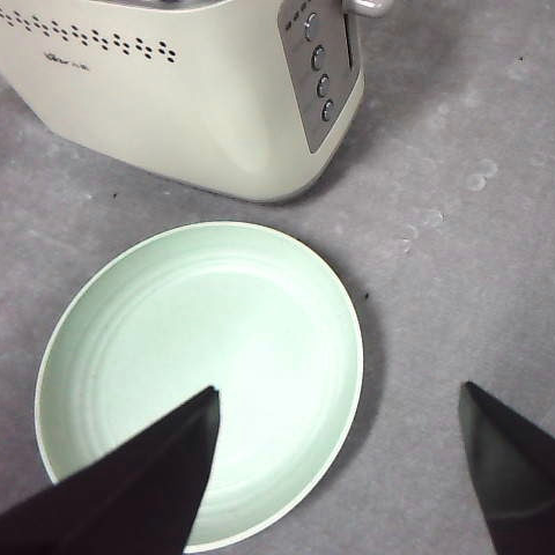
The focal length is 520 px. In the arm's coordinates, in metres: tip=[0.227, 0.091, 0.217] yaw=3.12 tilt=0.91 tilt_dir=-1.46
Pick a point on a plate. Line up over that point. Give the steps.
Plate: at (230, 306)
Going straight down, the gripper lands at: (394, 507)
Offset right in the picture ≈ -0.106 m
Offset up in the picture ≈ 0.124 m
Picture right, in the arm's axes = (cos(yaw), sin(yaw)) = (cos(3.12), sin(3.12)) = (-1.000, 0.022)
Picture up, in the arm's axes = (-sin(yaw), cos(yaw)) = (-0.022, -1.000)
Move = offset right × picture right + offset up × picture up = -0.106 × (-1.000, 0.022) + 0.124 × (-0.022, -1.000) = (0.103, -0.126) m
Goal = tip + move = (0.227, 0.091) + (0.103, -0.126) = (0.330, -0.035) m
Length of the move = √(0.103² + (-0.126)²) = 0.163 m
Lined up before moving (within 0.02 m)? 0.163 ≥ 0.02, so no
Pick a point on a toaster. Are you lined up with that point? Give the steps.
Toaster: at (230, 97)
Going straight down, the gripper lands at: (394, 507)
Offset right in the picture ≈ -0.072 m
Offset up in the picture ≈ 0.186 m
Picture right, in the arm's axes = (cos(yaw), sin(yaw)) = (cos(3.12), sin(3.12)) = (-1.000, 0.022)
Picture up, in the arm's axes = (-sin(yaw), cos(yaw)) = (-0.022, -1.000)
Move = offset right × picture right + offset up × picture up = -0.072 × (-1.000, 0.022) + 0.186 × (-0.022, -1.000) = (0.068, -0.188) m
Goal = tip + move = (0.227, 0.091) + (0.068, -0.188) = (0.295, -0.097) m
Length of the move = √(0.068² + (-0.188)²) = 0.200 m
Lined up (within 0.02 m)? 0.200 ≥ 0.02, so no
